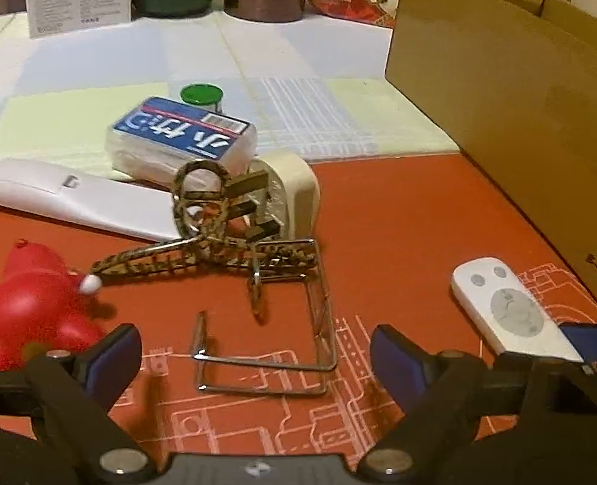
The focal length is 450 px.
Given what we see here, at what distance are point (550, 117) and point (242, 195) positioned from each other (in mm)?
204

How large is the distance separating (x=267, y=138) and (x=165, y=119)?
8.1cm

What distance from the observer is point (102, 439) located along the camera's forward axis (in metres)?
0.064

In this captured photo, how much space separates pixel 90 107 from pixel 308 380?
0.278 meters

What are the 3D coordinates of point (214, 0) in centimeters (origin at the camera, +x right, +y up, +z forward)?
(-11.8, 35.4, 59.0)

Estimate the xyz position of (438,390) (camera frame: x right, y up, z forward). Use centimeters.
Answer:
(2.9, -3.0, 8.6)

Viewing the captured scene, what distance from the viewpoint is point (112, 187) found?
24.4 cm

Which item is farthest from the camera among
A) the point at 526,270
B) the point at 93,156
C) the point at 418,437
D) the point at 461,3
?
the point at 461,3

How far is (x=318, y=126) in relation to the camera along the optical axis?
34.7cm

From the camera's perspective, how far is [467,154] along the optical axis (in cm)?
35.5

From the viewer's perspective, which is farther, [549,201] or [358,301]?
[549,201]

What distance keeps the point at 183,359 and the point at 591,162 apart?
25.2 cm

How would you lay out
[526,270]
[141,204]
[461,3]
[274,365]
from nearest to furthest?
[274,365] → [141,204] → [526,270] → [461,3]

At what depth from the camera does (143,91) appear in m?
0.356

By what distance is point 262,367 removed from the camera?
0.188m

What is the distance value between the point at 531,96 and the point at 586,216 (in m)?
0.088

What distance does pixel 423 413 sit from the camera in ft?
0.254

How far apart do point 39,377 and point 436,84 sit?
37.3 centimetres

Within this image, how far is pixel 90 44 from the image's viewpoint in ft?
1.400

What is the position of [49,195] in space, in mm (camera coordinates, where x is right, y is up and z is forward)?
(-140, 26, 229)

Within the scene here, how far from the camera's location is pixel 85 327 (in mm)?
151

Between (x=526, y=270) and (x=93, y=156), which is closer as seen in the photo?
(x=526, y=270)

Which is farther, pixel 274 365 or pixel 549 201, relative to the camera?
pixel 549 201
